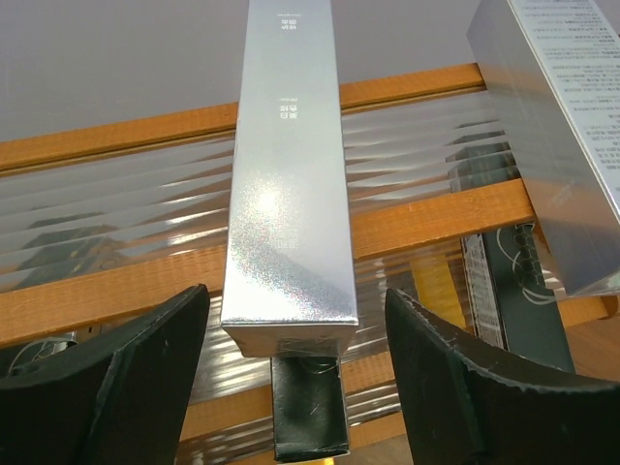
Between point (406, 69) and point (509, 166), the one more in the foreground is point (509, 166).
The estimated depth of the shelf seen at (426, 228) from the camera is 17 cm.
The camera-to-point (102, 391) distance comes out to 7 cm.
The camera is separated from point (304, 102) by 14 cm.
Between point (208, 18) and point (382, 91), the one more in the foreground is point (382, 91).
